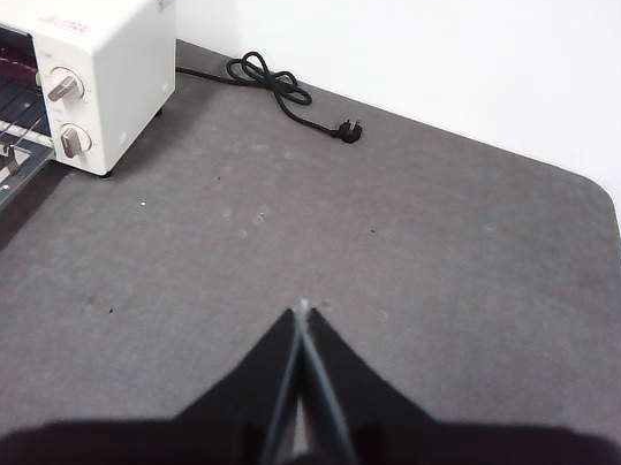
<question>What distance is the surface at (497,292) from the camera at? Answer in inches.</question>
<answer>27.2 inches.</answer>
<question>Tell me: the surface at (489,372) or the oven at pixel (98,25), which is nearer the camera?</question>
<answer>The oven at pixel (98,25).</answer>
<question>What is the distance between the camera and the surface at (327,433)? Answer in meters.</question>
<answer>0.089 meters.</answer>
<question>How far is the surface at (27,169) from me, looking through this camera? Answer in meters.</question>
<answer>0.591 meters.</answer>
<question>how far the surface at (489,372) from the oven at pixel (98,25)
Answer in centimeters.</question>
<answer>56.8 centimeters.</answer>
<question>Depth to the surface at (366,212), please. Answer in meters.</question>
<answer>0.733 meters.</answer>
